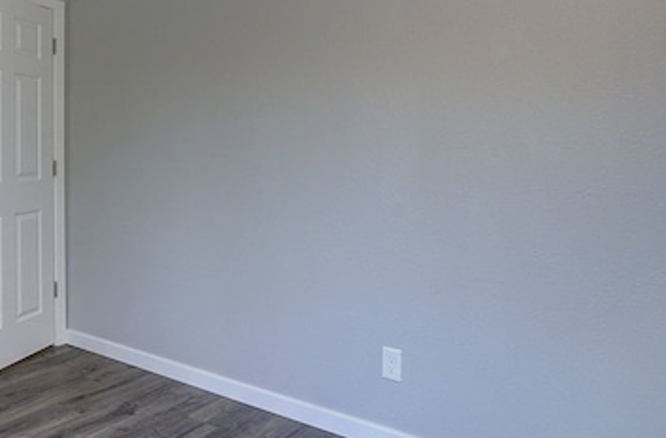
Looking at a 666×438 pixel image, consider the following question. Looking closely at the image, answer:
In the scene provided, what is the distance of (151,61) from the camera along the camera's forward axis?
288 centimetres

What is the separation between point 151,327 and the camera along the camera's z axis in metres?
3.07

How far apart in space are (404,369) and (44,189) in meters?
2.27

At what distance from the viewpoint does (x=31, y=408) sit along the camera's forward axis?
2.58 m

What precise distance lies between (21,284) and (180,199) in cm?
112

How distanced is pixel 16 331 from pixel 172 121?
4.96ft

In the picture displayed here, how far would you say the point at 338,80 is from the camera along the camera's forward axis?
7.80 feet

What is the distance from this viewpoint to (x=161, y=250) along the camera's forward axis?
9.76ft

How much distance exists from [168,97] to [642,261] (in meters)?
2.14

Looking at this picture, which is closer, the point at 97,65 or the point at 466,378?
the point at 466,378

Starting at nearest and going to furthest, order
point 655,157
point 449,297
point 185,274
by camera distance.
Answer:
point 655,157
point 449,297
point 185,274

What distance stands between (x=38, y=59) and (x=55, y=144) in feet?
1.70

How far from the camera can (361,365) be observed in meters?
2.48

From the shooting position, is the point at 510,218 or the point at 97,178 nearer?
the point at 510,218

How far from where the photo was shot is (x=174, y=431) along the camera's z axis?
2.49 meters

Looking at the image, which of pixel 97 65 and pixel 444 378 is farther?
pixel 97 65

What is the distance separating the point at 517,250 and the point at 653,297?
40 centimetres

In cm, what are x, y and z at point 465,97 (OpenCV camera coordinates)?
(47, -45, 215)

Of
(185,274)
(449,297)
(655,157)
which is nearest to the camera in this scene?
(655,157)

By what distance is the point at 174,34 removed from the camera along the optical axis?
279 cm

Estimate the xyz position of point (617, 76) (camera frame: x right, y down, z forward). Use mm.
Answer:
(884, -461, 1931)

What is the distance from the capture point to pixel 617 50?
6.29ft

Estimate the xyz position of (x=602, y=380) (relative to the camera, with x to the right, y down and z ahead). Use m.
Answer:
(0.85, 0.51, 2.06)
